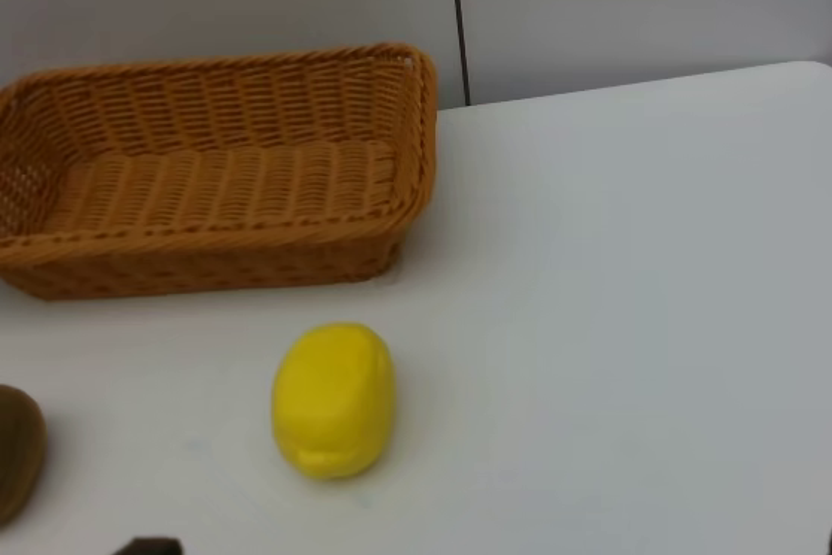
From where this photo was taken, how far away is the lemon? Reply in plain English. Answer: Relative to the camera, the lemon sits at a depth of 0.42m.
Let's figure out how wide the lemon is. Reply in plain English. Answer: The width across the lemon works out to 0.06m.
